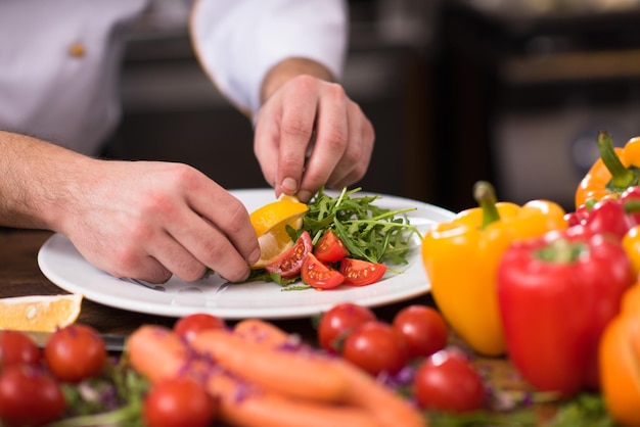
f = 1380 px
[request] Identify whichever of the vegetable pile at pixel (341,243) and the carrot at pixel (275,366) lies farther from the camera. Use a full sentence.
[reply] Of the pair the vegetable pile at pixel (341,243) and the carrot at pixel (275,366), the one farther out is the vegetable pile.
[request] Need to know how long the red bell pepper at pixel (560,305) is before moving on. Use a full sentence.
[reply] Tip to tip, the red bell pepper at pixel (560,305) measures about 9 centimetres.
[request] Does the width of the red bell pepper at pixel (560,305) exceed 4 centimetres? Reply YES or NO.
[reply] YES
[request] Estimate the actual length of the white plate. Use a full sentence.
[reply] Along its longest axis, the white plate measures 25 centimetres.
